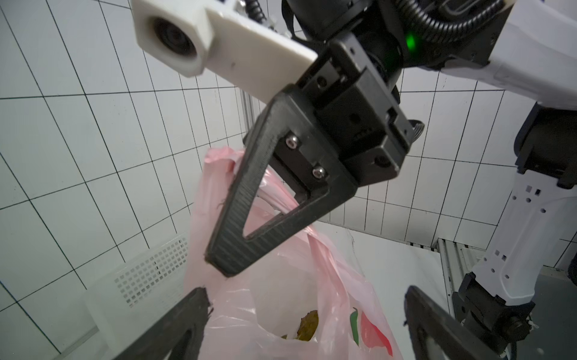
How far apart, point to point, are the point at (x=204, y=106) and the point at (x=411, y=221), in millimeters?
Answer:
They're about 760 mm apart.
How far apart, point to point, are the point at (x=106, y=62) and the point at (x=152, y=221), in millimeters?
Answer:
They're about 363 mm apart.
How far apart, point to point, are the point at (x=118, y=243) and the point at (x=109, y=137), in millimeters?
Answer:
They're about 237 mm apart.
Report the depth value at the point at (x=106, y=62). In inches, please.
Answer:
About 17 in from the camera.
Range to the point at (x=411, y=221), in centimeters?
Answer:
That's 67 cm.
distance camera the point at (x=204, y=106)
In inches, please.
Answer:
It's about 26 in away.
